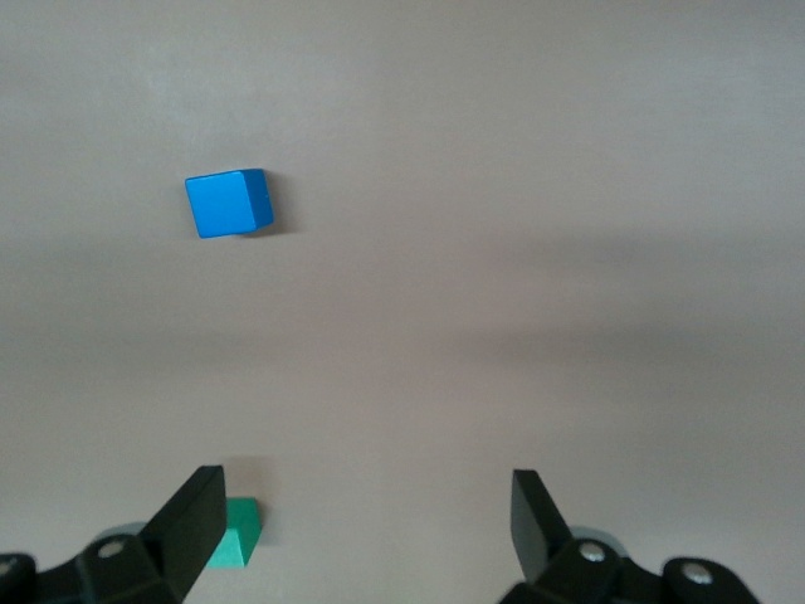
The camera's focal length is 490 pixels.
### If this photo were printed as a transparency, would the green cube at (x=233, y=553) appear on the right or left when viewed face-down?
Right.

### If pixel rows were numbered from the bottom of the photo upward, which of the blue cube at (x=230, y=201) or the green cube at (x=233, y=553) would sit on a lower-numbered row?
The green cube.

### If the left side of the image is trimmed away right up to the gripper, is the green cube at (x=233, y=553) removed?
Yes.

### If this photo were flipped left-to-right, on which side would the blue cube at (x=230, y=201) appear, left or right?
Right.

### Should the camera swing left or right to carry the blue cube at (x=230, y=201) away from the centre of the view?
Right.

